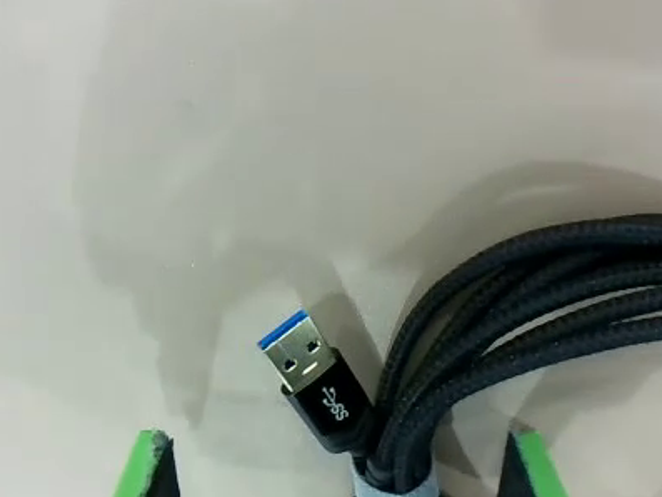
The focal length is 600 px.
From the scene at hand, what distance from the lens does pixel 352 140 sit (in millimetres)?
110

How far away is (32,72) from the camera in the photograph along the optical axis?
0.111 metres

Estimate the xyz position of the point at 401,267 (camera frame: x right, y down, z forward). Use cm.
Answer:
(1.4, 0.4, 12.1)

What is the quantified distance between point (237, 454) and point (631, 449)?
0.345ft

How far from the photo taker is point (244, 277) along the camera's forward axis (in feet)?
0.419

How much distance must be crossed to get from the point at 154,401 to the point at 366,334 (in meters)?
0.061

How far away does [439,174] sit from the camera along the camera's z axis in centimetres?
11.1

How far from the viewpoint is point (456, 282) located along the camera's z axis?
0.112m

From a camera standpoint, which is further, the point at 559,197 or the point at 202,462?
the point at 202,462

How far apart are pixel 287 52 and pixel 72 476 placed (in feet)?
0.491

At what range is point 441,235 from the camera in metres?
0.117

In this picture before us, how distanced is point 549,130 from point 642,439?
0.280 ft

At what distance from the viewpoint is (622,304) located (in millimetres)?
100

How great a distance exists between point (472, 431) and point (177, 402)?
7.5 cm

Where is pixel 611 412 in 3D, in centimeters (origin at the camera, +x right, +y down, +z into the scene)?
(6.8, 3.9, 13.1)

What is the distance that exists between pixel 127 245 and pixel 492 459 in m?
0.103

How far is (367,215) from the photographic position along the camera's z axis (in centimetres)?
11.7

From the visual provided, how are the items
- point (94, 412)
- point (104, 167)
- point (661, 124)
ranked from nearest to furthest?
1. point (661, 124)
2. point (104, 167)
3. point (94, 412)

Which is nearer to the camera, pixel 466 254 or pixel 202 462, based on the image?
pixel 466 254

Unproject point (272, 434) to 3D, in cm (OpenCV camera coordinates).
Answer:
(-1.5, 4.8, 14.9)

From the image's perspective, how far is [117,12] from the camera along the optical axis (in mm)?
104

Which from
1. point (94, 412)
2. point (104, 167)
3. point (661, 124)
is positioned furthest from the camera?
point (94, 412)

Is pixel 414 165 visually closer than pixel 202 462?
Yes
